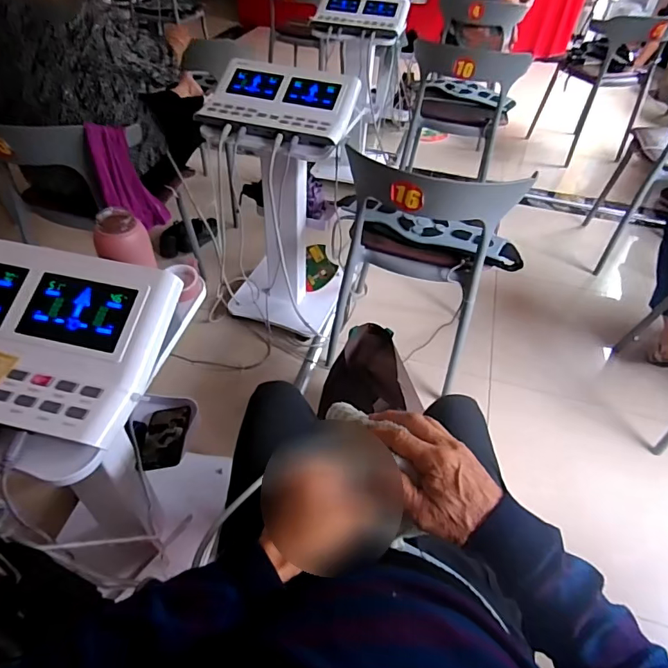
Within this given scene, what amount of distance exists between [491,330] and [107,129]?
4.408ft

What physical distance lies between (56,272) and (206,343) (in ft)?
3.04

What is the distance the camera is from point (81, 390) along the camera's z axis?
1.744ft

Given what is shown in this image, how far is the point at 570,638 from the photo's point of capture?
34.3 cm

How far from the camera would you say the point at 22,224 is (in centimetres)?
135.4

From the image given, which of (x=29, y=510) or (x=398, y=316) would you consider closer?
(x=29, y=510)

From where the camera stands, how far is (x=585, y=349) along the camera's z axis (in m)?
1.76

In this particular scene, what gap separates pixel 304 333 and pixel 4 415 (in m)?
1.05

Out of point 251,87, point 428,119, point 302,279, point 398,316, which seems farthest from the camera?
point 428,119

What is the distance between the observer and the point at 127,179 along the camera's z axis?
3.789ft

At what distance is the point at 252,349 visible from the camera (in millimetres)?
1529

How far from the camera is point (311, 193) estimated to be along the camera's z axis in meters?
1.42

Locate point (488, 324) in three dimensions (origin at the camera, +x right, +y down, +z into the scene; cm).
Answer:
(56.7, -3.7, 168.6)

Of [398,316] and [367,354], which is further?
[398,316]

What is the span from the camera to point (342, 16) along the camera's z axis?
187.3cm

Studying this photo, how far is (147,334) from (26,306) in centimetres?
16.4

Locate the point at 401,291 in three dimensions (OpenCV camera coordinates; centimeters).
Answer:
(26.8, -16.8, 182.4)

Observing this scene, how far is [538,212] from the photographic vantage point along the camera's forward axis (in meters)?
2.14

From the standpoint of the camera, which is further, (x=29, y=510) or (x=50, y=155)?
(x=50, y=155)

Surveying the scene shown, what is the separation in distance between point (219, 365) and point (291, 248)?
438mm

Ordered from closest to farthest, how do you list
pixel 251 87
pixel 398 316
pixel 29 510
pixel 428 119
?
pixel 29 510, pixel 251 87, pixel 398 316, pixel 428 119

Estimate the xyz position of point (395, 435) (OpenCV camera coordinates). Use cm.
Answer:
(5.7, 9.4, 42.4)

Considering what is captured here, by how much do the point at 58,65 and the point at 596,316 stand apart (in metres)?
1.82
